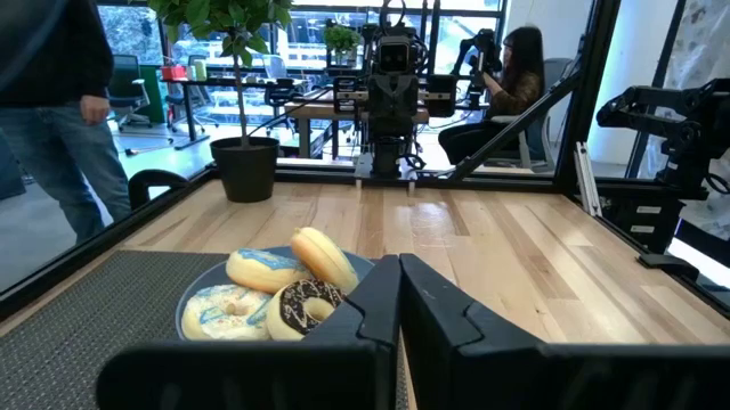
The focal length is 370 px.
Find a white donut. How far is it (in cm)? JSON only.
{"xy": [224, 317], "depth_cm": 29.6}
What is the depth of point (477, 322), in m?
0.065
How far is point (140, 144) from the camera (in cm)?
400.9
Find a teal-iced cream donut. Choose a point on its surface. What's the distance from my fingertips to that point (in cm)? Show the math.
Where the fingertips would meet: pixel (402, 273), depth ≈ 11.0 cm
Teal-iced cream donut: pixel (262, 271), depth ≈ 34.1 cm
Forward = object depth - fingertip depth = 34.1 - 11.0 = 23.1 cm
Right of the fingertips ≈ -10.7 cm
Down from the fingertips ≈ 3.9 cm
Distance = sqrt(forward^2 + right^2 + down^2) = sqrt(23.1^2 + (-10.7)^2 + 3.9^2) = 25.8 cm
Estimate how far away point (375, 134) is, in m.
0.715
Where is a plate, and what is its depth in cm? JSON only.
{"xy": [213, 278], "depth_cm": 37.2}
